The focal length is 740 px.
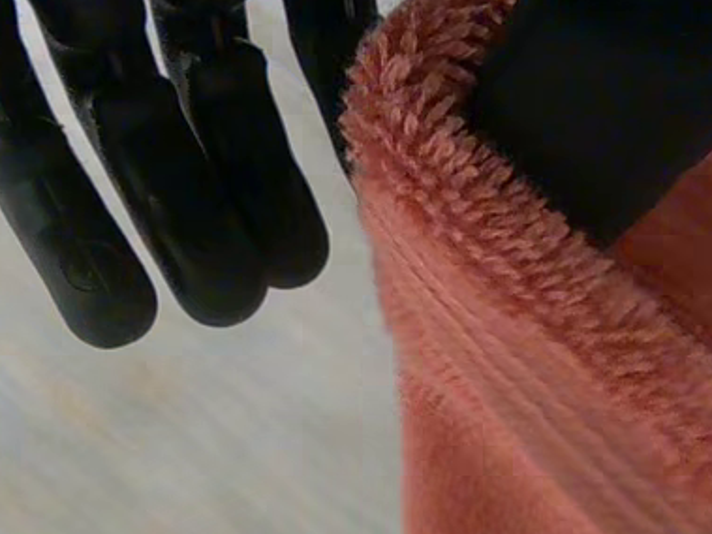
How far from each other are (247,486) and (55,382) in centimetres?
17.1

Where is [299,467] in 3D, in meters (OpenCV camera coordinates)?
(-0.044, 0.157, 0.566)

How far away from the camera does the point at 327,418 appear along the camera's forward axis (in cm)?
57.6

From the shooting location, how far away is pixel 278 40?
0.634 m

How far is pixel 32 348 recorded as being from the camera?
0.562 metres

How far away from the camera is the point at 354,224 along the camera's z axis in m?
0.608

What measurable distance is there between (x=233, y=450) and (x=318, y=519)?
8.5 centimetres

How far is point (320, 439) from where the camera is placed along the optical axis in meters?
0.572

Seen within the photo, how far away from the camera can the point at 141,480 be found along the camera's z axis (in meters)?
0.551

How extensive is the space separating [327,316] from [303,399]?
0.069 metres

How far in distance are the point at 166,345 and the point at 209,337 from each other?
35mm

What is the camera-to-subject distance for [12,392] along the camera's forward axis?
554 mm

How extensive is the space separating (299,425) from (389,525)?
10.4 cm

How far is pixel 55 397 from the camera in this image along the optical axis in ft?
1.826

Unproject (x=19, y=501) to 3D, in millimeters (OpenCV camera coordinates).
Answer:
(-260, 180, 539)

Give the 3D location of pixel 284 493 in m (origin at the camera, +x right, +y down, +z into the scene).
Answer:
(-0.056, 0.177, 0.561)

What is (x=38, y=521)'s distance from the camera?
1.762ft
